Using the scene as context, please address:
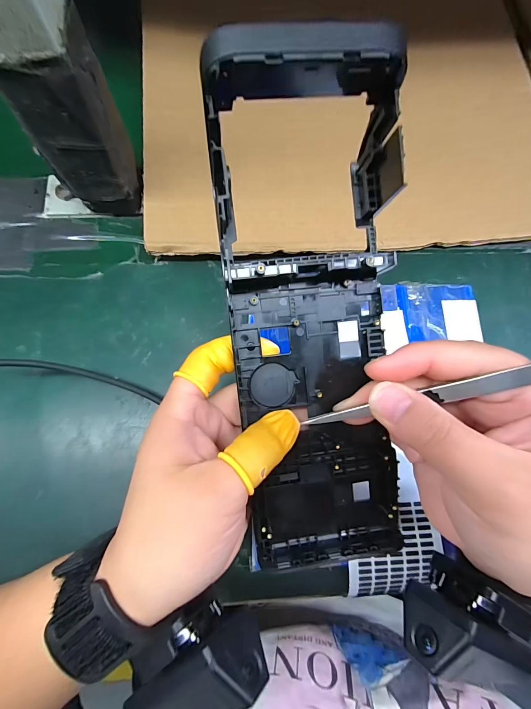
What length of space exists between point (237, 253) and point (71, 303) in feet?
0.460

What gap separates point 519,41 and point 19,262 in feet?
1.784

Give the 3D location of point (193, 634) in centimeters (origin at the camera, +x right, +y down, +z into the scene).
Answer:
(-3.2, 12.4, 13.7)

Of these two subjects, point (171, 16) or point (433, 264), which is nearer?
point (433, 264)

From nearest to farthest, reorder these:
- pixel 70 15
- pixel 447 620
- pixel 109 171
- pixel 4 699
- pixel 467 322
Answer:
pixel 447 620
pixel 4 699
pixel 70 15
pixel 109 171
pixel 467 322

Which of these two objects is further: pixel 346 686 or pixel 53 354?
pixel 53 354

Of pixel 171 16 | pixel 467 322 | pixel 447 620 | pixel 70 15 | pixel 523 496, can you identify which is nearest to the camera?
pixel 523 496

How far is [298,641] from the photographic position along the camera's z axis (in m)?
0.213

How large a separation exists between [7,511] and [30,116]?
0.274 m

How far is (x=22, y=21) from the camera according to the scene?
15.8 centimetres

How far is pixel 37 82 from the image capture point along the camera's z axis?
0.178 m

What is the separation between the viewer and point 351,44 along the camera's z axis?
11.3 centimetres

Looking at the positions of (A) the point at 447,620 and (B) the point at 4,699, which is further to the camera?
(B) the point at 4,699

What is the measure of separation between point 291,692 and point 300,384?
0.599 ft

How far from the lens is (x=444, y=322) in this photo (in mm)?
266

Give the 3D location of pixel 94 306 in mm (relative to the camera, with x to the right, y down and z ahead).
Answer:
(-137, -38, 259)

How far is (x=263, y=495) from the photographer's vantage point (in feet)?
0.503

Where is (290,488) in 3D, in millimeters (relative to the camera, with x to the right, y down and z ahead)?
(13, 67, 157)

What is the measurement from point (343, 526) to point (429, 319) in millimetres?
180

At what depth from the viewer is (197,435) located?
138 millimetres

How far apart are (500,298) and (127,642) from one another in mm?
347

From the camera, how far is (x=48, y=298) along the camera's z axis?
26.3cm

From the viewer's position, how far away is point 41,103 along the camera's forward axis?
0.189 m
